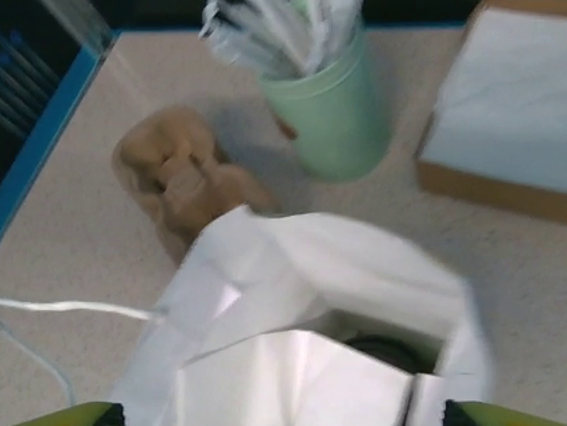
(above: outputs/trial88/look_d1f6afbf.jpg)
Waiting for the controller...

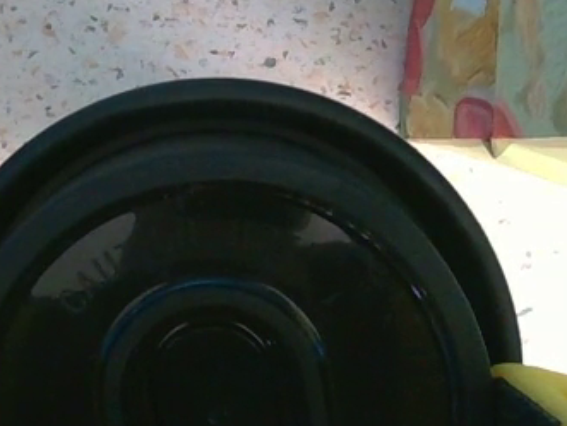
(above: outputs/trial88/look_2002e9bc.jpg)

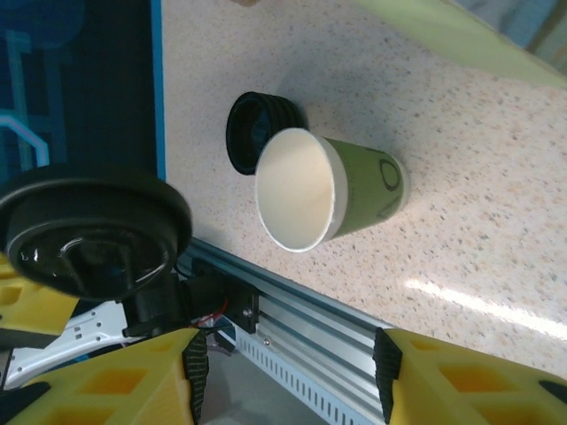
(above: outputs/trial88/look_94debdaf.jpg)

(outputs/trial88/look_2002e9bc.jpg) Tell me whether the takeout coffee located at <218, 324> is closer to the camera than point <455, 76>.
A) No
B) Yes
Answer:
B) Yes
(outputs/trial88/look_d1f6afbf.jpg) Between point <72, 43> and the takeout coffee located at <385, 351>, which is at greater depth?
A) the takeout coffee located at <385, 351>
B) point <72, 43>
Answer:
B) point <72, 43>
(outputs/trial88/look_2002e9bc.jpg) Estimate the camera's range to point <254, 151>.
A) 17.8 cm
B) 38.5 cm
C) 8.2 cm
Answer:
C) 8.2 cm
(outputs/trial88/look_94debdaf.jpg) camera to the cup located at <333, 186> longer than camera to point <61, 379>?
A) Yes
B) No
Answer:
A) Yes
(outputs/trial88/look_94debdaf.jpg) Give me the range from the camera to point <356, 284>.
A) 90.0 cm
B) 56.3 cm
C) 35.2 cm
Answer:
C) 35.2 cm
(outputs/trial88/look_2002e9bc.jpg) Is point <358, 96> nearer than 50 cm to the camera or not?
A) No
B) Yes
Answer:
B) Yes
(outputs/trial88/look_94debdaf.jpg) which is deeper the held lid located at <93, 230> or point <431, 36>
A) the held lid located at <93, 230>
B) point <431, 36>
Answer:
B) point <431, 36>
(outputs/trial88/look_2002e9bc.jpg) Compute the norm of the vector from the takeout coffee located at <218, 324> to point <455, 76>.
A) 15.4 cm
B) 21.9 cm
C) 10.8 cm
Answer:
C) 10.8 cm
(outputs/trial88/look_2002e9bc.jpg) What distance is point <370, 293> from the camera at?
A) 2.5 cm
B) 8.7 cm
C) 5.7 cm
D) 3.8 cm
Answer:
B) 8.7 cm
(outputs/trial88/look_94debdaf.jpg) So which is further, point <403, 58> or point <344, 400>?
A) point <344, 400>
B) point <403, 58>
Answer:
A) point <344, 400>
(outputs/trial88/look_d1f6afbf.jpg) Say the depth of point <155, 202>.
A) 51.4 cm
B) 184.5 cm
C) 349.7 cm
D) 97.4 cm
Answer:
A) 51.4 cm
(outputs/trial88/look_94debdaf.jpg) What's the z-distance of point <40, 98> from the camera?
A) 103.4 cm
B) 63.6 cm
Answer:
B) 63.6 cm
